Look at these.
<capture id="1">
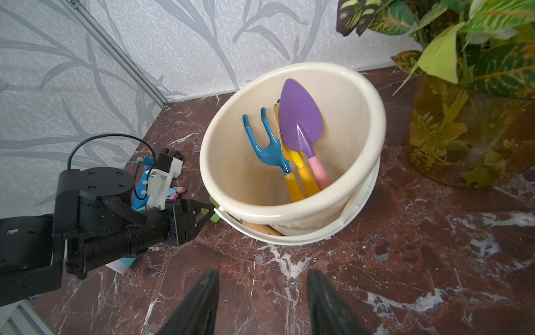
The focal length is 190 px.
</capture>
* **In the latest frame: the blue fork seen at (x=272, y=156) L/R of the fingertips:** Right
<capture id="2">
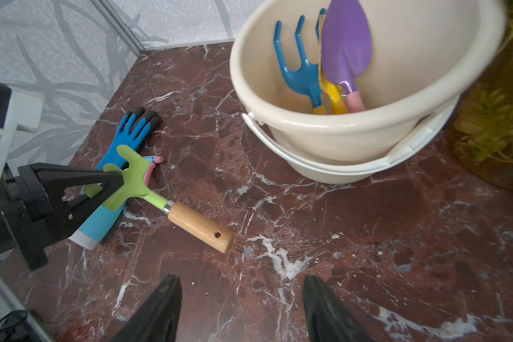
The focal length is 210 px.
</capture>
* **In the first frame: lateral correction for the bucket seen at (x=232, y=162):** Left
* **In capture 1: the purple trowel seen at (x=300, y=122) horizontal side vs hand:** Right
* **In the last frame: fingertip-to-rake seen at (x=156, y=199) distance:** 8in
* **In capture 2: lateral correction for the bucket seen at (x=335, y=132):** Right
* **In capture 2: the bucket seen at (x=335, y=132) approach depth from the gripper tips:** 3in
